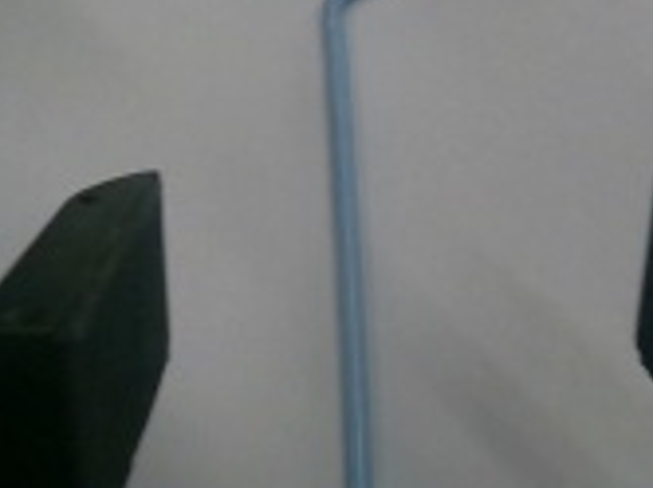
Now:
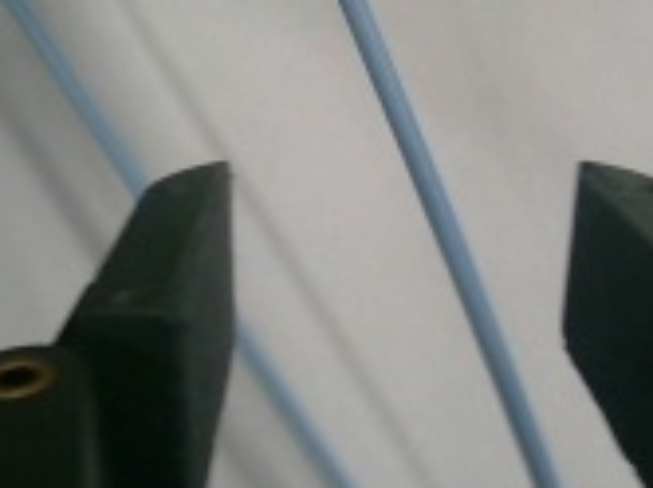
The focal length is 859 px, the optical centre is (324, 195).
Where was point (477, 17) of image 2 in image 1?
out of view
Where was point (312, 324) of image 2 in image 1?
hidden
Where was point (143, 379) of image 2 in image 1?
on the gripper
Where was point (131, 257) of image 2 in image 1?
on the gripper
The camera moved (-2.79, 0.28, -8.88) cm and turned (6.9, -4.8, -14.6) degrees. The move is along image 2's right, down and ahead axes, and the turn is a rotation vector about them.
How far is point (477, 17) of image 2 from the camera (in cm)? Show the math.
Match in image 1: out of view, so can't triangulate
Estimated depth ≈ 30.9 cm
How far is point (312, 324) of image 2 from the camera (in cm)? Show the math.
Match in image 1: hidden, so can't triangulate
Estimated depth ≈ 25.3 cm
